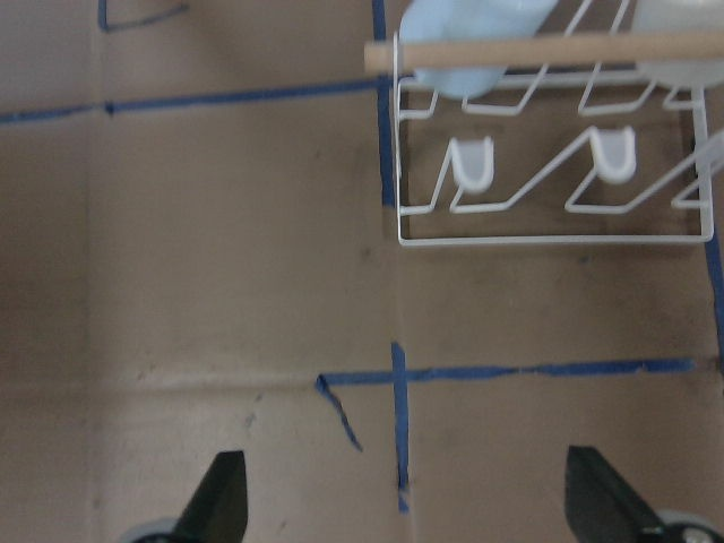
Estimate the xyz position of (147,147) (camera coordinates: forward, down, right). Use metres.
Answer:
(0.441, -0.104, -0.182)

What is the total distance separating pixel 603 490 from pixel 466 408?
0.279m

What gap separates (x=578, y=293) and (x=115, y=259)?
369mm

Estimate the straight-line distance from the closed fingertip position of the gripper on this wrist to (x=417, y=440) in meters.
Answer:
0.248

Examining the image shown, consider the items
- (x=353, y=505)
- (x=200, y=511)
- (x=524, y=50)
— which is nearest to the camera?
(x=200, y=511)

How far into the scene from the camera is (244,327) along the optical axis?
0.418 meters

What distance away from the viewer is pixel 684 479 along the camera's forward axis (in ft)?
1.235

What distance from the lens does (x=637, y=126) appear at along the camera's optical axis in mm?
403

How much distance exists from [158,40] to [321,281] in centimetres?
25.3

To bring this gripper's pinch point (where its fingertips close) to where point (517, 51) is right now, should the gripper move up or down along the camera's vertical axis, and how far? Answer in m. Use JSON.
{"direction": "up", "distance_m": 0.158}

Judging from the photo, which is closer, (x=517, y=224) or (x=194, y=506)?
(x=194, y=506)

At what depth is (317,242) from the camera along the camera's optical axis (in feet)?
1.375

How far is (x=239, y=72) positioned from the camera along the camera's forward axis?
17.33 inches

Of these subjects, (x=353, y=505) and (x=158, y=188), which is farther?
(x=158, y=188)

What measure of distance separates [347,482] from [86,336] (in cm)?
24.1

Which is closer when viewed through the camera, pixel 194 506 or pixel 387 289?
pixel 194 506

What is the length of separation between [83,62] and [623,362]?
506mm

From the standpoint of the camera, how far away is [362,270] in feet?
1.356

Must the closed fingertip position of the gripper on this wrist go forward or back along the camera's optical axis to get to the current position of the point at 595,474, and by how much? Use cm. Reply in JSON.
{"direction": "back", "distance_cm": 3.3}

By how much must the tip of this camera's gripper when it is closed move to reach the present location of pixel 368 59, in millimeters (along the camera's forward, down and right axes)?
(93, -160, -10)

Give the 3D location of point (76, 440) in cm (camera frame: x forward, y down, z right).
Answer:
(42.1, 13.6, -23.1)

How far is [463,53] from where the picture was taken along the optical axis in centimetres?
24.0

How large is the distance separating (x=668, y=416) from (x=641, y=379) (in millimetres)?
32

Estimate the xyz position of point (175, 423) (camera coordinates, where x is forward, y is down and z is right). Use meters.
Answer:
(0.415, 0.120, -0.149)

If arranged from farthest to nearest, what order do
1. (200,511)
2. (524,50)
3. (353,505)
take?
(353,505) > (524,50) > (200,511)

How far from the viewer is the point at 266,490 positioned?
0.404 m

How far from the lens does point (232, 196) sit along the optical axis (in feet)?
1.409
